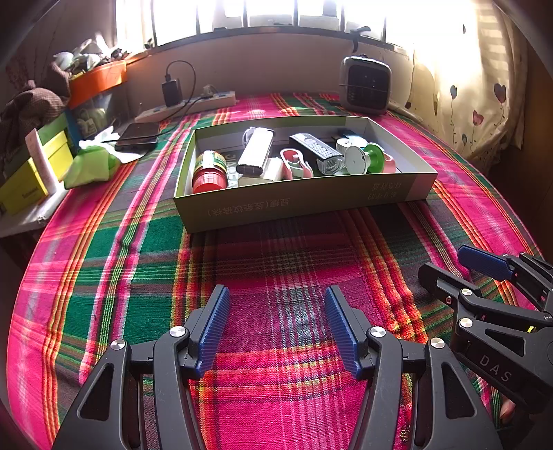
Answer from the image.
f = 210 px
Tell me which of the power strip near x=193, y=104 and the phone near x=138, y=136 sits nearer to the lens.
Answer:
the phone
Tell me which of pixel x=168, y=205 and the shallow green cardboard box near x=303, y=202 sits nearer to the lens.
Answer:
the shallow green cardboard box near x=303, y=202
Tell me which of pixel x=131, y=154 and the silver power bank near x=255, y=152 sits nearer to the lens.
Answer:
the silver power bank near x=255, y=152
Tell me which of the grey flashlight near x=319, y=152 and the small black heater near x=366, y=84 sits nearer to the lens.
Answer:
the grey flashlight
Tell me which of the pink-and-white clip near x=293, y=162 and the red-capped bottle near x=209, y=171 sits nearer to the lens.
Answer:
the red-capped bottle
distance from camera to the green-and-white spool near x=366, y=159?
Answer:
about 0.178 metres
